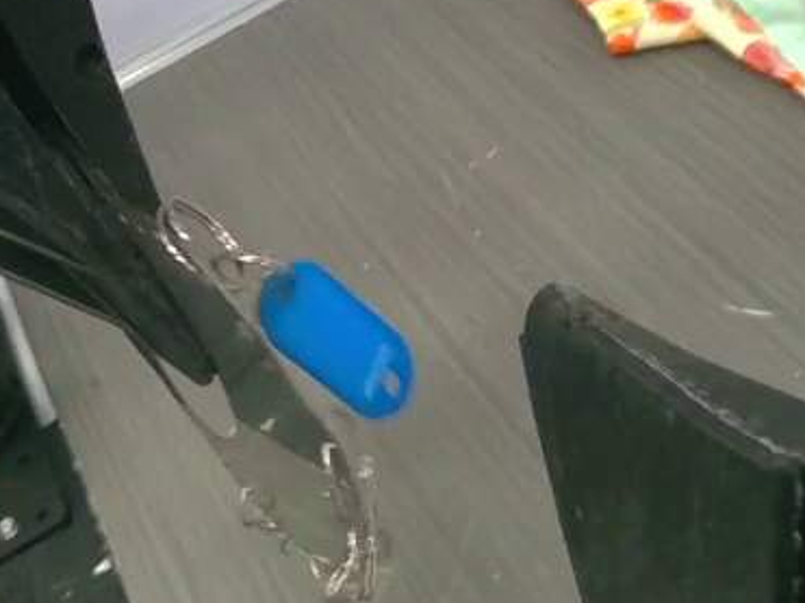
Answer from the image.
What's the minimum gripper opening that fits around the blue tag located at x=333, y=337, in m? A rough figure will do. Somewhere near 0.02 m.
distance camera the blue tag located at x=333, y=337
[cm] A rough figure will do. I'd say 21 cm.
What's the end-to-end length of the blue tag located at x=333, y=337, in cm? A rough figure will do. It comes to about 4 cm.
